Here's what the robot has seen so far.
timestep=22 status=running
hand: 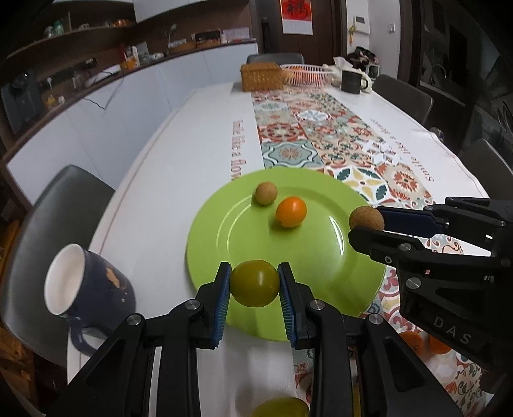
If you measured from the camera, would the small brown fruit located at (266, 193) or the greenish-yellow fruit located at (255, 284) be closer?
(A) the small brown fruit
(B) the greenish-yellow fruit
(B) the greenish-yellow fruit

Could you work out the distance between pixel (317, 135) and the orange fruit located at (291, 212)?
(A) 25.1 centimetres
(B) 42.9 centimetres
(A) 25.1 centimetres

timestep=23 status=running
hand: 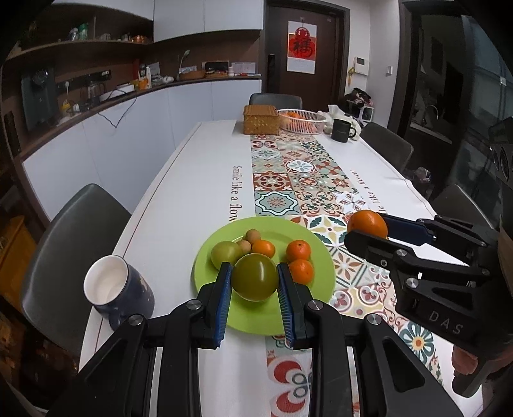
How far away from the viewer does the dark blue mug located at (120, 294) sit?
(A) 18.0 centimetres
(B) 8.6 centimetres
(A) 18.0 centimetres

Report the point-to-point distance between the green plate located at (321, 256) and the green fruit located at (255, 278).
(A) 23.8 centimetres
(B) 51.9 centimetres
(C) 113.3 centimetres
(A) 23.8 centimetres

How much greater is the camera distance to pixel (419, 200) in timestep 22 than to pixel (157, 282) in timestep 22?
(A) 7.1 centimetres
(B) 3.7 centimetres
(B) 3.7 centimetres

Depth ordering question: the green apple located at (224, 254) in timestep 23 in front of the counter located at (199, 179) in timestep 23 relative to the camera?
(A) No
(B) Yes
(B) Yes

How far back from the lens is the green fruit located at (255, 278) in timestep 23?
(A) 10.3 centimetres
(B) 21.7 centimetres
(A) 10.3 centimetres

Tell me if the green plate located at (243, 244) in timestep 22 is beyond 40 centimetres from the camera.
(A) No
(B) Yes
(A) No

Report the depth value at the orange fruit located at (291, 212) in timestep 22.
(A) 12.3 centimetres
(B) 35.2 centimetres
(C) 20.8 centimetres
(C) 20.8 centimetres

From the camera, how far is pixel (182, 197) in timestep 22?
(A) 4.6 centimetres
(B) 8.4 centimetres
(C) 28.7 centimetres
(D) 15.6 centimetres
(C) 28.7 centimetres

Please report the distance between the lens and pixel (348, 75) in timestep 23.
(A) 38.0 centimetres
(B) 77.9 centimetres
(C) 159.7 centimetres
(C) 159.7 centimetres

